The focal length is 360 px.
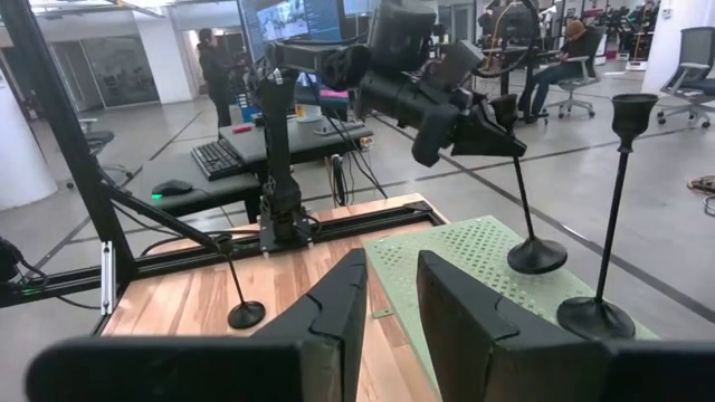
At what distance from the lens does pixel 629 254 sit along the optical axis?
2.154 m

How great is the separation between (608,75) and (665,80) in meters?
0.988

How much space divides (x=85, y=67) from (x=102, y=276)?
6.027 meters

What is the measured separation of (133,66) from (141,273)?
5.907 m

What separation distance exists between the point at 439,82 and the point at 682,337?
1914 mm

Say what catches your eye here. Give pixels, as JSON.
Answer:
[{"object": "tall black candle stick holder", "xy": [523, 201]}]

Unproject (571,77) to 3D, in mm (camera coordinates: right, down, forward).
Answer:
(2582, -1509, 4338)

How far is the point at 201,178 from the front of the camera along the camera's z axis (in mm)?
1189

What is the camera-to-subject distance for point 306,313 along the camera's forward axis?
2.65 inches

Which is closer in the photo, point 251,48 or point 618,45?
point 251,48

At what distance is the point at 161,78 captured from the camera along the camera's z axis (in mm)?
5584

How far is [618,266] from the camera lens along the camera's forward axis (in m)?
2.065

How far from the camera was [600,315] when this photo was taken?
14.28 inches

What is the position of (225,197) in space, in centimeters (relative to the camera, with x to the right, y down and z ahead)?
(-39.5, -1.7, 108.5)

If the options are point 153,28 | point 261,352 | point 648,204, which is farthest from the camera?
point 153,28

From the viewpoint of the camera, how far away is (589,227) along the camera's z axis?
242.3 centimetres

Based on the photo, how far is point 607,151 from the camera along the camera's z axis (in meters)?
3.662
